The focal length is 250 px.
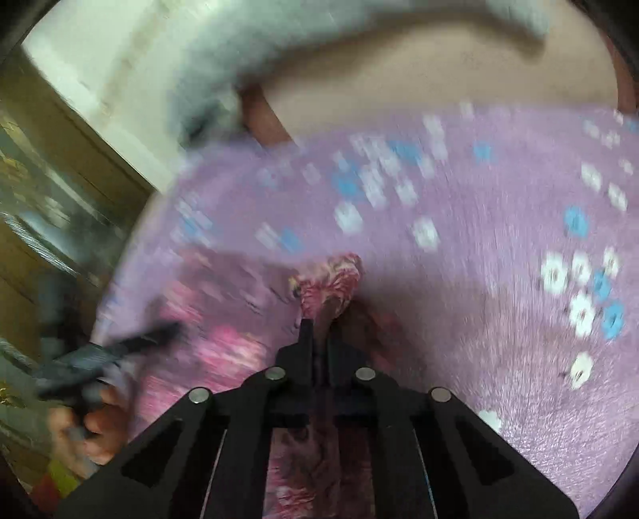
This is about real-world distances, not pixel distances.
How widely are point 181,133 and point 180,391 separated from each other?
0.443 metres

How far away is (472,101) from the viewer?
0.768 feet

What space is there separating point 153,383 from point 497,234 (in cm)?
30.8

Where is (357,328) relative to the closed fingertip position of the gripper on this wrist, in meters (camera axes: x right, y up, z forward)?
(0.025, -0.005, 0.023)

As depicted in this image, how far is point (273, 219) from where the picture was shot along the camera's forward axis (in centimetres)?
29.2

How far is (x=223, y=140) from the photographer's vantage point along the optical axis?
0.470 metres

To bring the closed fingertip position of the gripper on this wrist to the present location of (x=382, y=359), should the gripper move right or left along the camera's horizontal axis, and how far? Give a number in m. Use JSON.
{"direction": "right", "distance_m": 0.040}

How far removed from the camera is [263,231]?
288 mm

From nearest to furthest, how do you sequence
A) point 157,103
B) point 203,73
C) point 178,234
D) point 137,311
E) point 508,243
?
point 508,243 < point 203,73 < point 137,311 < point 178,234 < point 157,103

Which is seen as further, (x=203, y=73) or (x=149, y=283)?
(x=149, y=283)

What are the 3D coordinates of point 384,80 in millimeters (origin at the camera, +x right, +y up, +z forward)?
(95, 255, 264)

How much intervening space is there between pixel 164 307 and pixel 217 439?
0.190 m

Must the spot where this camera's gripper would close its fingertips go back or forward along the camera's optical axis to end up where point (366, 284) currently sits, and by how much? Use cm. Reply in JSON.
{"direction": "forward", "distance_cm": 4.8}

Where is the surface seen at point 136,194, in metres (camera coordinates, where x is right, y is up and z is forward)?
(-0.858, 0.331, 0.911)

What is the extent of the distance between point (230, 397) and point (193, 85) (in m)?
0.435

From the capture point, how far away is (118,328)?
375 millimetres

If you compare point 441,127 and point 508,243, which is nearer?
point 508,243

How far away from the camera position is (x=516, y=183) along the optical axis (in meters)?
0.150

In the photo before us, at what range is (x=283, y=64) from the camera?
0.951ft

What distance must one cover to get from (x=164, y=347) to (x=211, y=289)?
0.073 meters

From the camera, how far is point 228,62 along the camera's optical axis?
0.250 m

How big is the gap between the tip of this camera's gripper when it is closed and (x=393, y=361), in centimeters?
5.3

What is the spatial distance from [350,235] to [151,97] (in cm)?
98.4

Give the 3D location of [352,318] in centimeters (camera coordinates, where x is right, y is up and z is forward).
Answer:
(2.3, -3.6, 15.7)

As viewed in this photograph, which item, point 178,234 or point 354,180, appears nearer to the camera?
point 354,180

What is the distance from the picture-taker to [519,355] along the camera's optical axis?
99mm

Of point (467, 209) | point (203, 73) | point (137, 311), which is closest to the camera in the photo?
point (467, 209)
